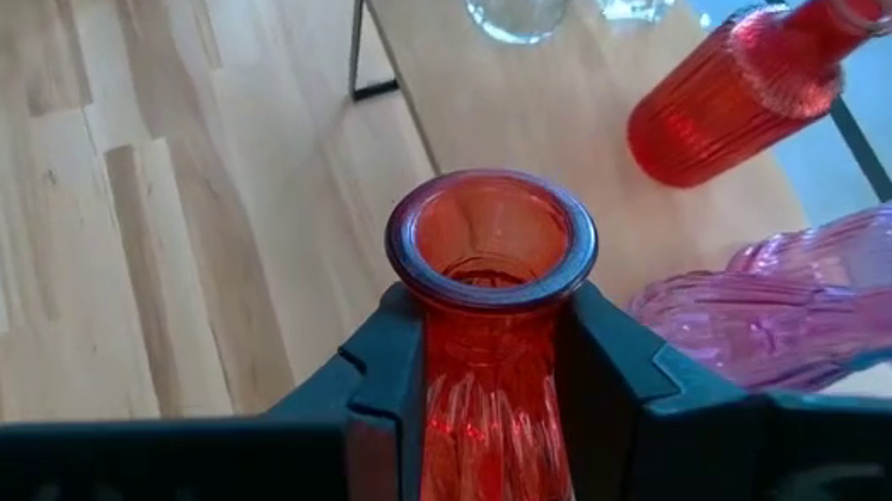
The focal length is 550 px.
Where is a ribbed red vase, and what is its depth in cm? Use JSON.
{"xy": [752, 87], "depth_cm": 23.0}
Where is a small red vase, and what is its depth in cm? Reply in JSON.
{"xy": [492, 232], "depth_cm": 11.0}
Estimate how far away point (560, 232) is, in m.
0.10
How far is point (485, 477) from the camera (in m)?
0.10
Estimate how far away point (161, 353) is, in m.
0.38
